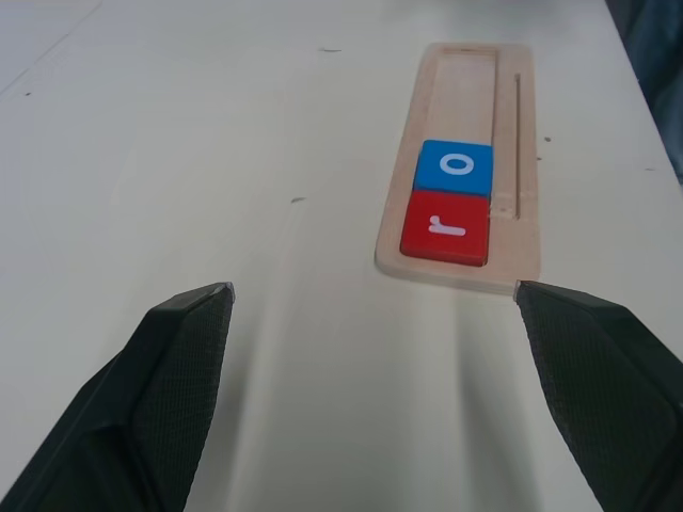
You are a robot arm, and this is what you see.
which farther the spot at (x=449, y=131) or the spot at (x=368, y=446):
The spot at (x=449, y=131).
